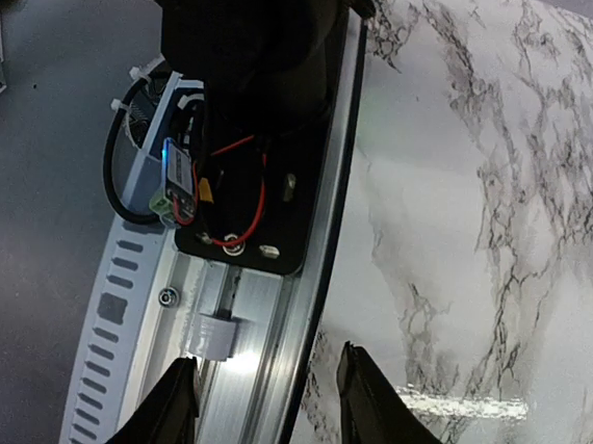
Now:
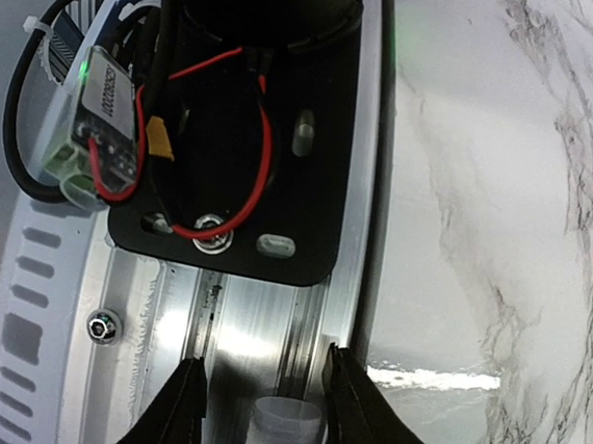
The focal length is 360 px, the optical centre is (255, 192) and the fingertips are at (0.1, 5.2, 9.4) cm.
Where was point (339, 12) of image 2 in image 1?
[311, 113]
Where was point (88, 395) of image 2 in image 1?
[154, 340]
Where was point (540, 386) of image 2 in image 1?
[451, 357]
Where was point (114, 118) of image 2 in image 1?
[183, 183]
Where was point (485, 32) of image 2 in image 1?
[429, 106]
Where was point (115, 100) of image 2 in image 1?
[182, 173]
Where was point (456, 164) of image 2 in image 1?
[389, 203]
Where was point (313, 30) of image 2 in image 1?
[296, 125]
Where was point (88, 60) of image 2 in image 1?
[166, 149]
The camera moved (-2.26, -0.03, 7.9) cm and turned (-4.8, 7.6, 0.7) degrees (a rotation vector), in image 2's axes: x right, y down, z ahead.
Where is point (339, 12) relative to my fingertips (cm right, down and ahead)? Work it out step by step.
In image 1: (311, 113)
Lens distortion: too large to triangulate
Depth by eye ≈ 10.1 cm
Right of the camera ≈ 2.6 cm
Down from the camera ≈ -5.6 cm
From the fingertips = (right, down, depth) - fingertips = (2.6, -5.6, 10.1) - (0.1, 5.2, 9.4) = (2.5, -10.8, 0.7) cm
If I closed now, would that point be between the fingertips? no
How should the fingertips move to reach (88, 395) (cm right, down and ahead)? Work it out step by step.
In image 1: (154, 340)
Lens distortion: too large to triangulate
Depth by eye ≈ 9.7 cm
Right of the camera ≈ -5.5 cm
Down from the camera ≈ 6.7 cm
From the fingertips = (right, down, depth) - fingertips = (-5.5, 6.7, 9.7) - (0.1, 5.2, 9.4) = (-5.6, 1.5, 0.3) cm
If I closed now, would that point be between the fingertips? no
